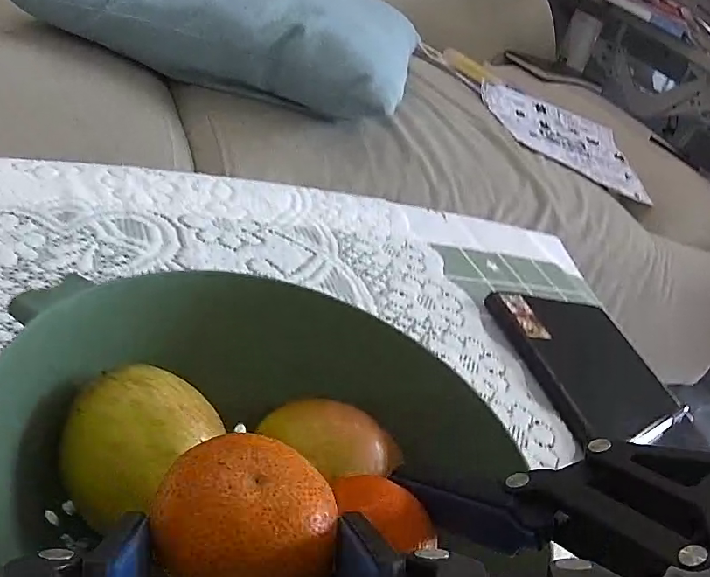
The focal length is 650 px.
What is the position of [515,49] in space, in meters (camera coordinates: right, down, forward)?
(0.387, -0.562, 1.432)

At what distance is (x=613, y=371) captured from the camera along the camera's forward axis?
481 mm

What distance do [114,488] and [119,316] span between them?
0.066 meters

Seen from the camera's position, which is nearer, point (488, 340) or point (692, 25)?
point (488, 340)

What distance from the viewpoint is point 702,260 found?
101.4 cm

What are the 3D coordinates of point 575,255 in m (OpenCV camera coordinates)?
(0.288, -0.048, 0.818)

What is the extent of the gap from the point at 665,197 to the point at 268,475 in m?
1.090

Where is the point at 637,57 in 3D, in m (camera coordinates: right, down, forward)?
(0.754, -0.616, 1.527)

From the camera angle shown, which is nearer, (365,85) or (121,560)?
(121,560)

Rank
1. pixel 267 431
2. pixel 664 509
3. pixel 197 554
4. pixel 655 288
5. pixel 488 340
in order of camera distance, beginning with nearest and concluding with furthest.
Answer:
pixel 197 554
pixel 664 509
pixel 267 431
pixel 488 340
pixel 655 288

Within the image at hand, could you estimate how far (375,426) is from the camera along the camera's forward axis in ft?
0.832

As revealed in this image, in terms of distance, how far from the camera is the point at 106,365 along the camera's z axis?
23.1 centimetres

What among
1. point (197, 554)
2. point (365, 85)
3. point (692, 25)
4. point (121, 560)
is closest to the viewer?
point (121, 560)

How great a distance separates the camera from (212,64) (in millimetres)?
656

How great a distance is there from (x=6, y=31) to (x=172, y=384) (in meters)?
0.606

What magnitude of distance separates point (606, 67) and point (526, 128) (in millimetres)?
736

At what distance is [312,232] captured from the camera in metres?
0.497

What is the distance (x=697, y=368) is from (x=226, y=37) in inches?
39.00

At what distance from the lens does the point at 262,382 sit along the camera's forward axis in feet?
0.906

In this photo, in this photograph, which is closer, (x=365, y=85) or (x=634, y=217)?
(x=365, y=85)

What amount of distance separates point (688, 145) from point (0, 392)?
1.694 metres

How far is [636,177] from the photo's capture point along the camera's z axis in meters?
1.061

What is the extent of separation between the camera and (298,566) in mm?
129
